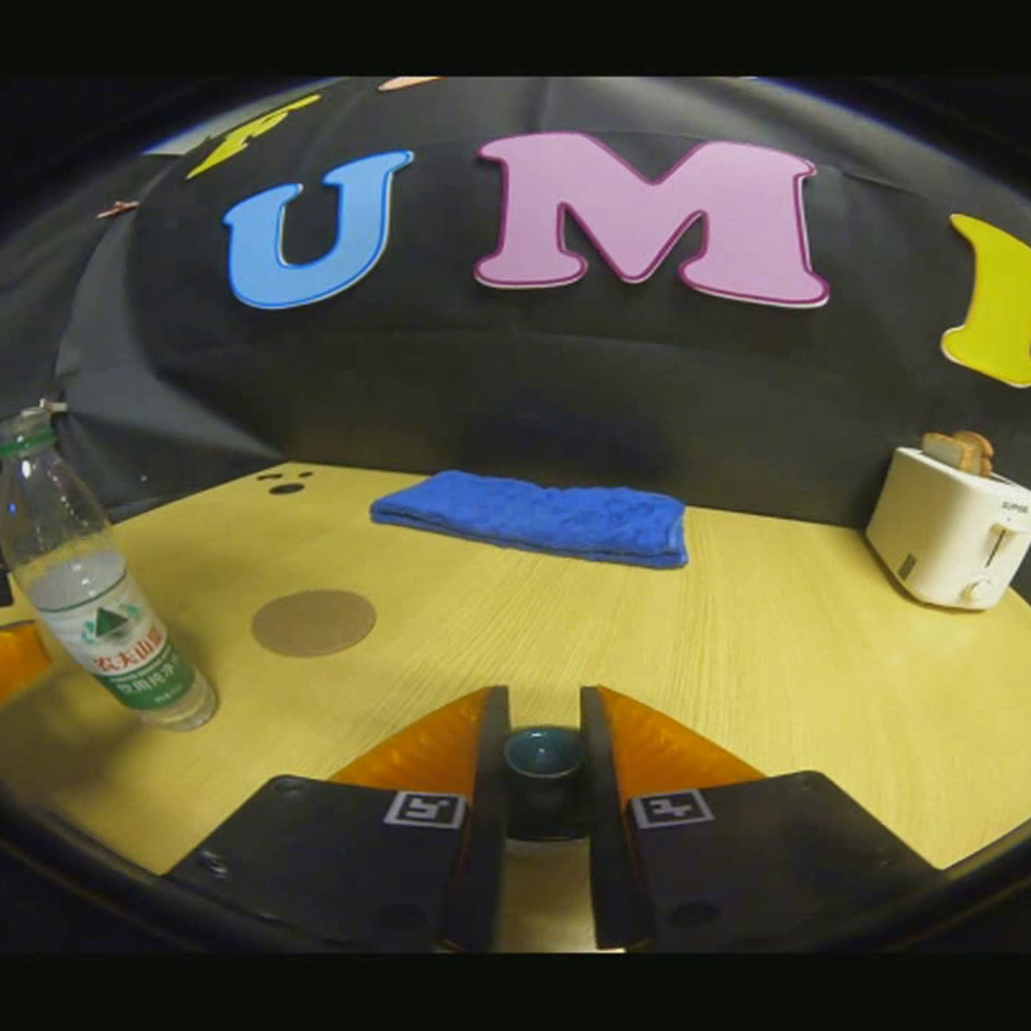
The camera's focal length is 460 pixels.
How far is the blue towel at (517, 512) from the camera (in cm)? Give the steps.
Actual span: about 32.7 cm
Endpoints: (387, 496), (682, 533)
Apparent span = sqrt((682 - 387)^2 + (533 - 496)^2) = 297 px
Depth = focal length * actual span / apparent span = 460 * 32.7 / 297 = 50.6 cm
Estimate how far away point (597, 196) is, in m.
0.371
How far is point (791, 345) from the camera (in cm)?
41.8
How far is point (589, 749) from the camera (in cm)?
10.2
